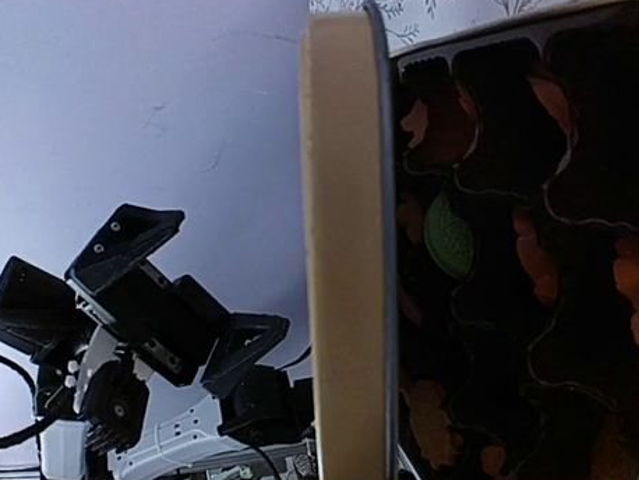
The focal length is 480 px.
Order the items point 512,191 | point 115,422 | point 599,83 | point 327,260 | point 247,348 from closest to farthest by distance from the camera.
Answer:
point 327,260 < point 599,83 < point 512,191 < point 115,422 < point 247,348

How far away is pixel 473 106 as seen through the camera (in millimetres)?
138

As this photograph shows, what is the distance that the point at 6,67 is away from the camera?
1.736ft

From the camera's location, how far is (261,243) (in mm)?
697

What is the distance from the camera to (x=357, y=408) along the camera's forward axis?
6.5cm

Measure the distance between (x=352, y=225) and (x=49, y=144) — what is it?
0.653 metres

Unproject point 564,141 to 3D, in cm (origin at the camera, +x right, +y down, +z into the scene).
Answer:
(6.5, -2.7, 11.3)

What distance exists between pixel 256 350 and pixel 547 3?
10.05 inches

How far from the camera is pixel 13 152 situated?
0.567 meters

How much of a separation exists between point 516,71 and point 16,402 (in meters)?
0.867

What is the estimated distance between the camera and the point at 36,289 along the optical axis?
1.027 ft

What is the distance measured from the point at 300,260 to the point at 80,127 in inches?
14.80

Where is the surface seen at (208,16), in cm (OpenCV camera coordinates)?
(-15.2, -29.9, 58.0)

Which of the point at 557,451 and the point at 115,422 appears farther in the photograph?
the point at 115,422

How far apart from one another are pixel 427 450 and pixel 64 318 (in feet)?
0.907

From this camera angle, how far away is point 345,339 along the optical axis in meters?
0.064

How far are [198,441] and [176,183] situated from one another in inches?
13.52

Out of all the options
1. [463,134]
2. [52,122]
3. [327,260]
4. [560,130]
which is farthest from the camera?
[52,122]

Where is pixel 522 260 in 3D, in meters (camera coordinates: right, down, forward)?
(0.059, 0.006, 0.130)

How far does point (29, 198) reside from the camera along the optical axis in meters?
0.592

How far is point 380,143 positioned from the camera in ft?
0.208

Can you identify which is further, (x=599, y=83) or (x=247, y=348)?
(x=247, y=348)

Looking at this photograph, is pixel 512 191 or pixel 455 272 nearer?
pixel 512 191
